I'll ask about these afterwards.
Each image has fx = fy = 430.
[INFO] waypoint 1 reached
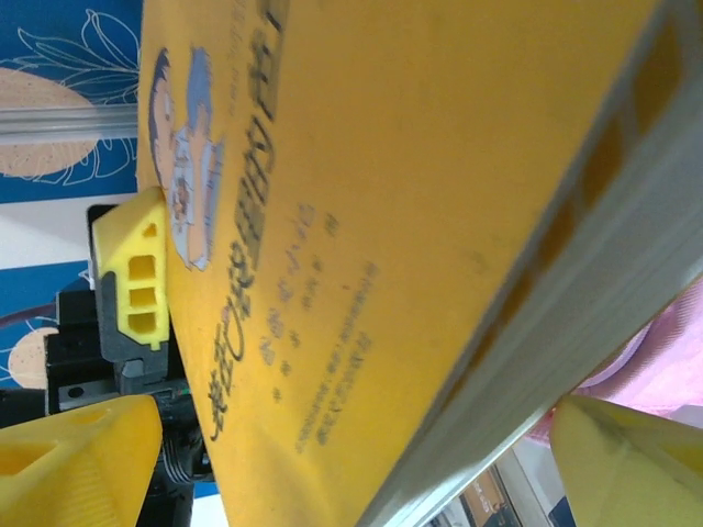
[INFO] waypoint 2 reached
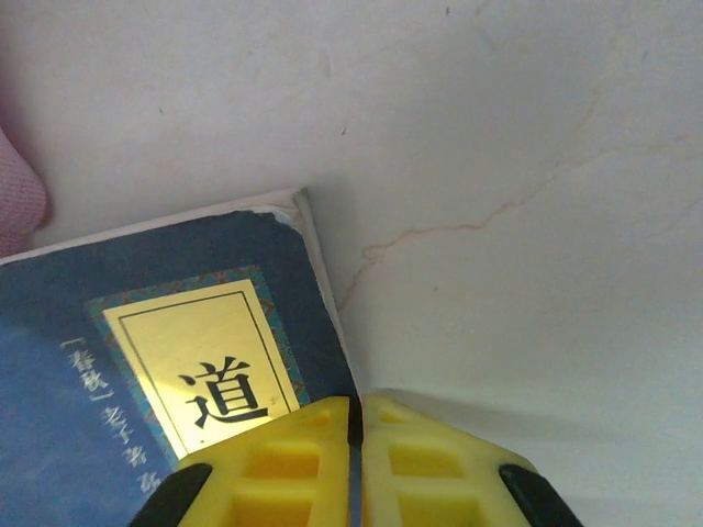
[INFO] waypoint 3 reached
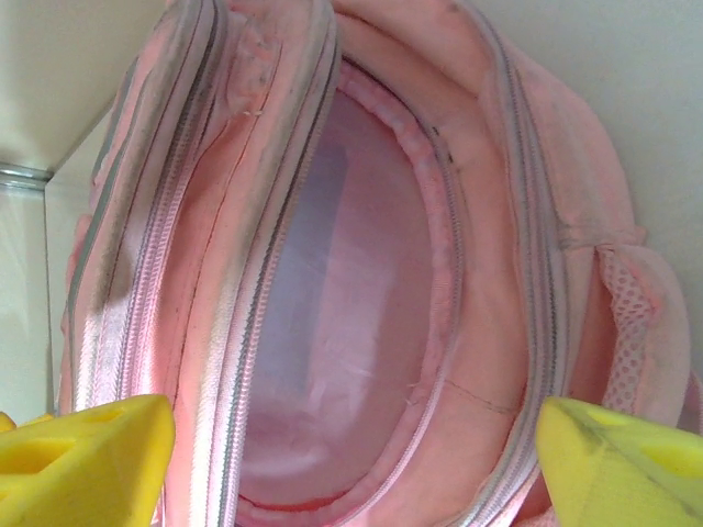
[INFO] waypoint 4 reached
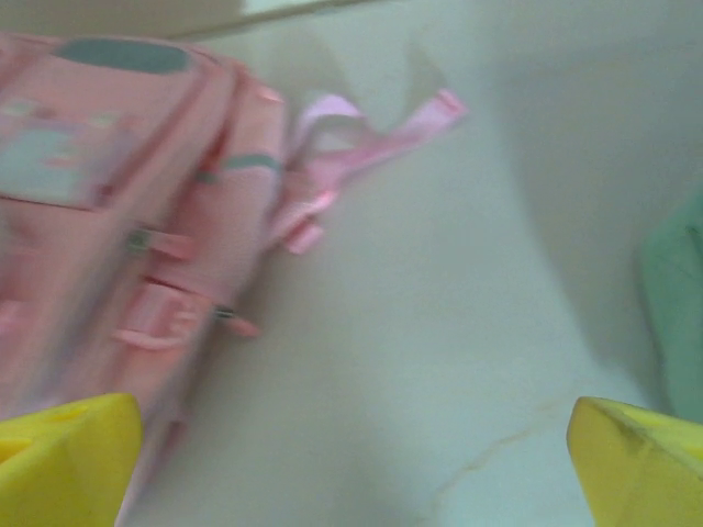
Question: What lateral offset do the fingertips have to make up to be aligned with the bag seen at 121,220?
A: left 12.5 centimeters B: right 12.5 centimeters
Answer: A

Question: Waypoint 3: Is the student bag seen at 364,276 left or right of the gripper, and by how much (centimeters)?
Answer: right 0.4 centimeters

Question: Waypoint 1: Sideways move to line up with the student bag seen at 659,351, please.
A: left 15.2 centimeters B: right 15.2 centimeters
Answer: B

